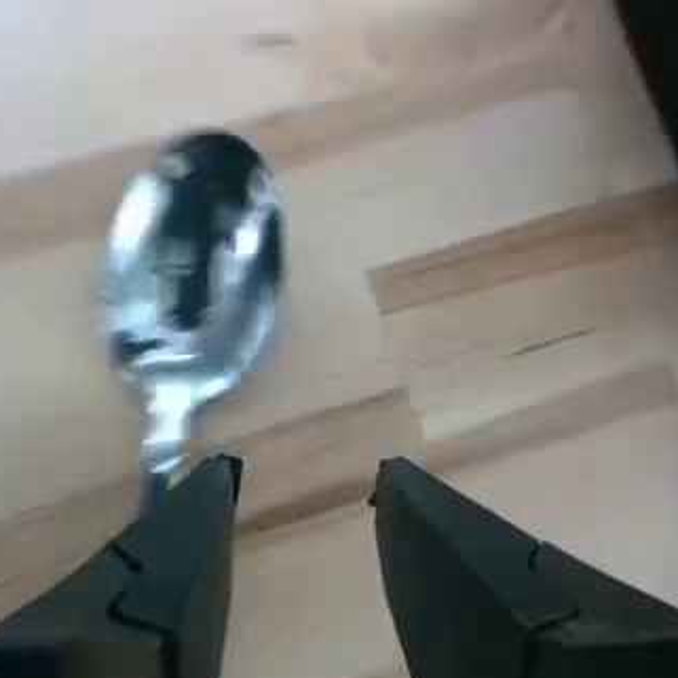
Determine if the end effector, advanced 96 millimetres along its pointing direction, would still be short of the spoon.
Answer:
No
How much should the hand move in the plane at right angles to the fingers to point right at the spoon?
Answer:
Left 23 millimetres / up 27 millimetres
